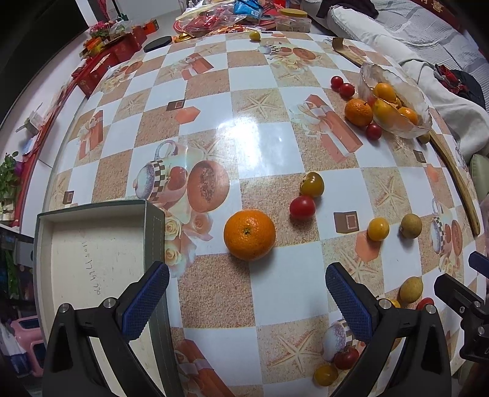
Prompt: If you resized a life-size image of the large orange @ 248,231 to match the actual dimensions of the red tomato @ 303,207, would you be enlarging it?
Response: no

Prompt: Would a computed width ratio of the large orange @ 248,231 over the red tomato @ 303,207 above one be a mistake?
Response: no

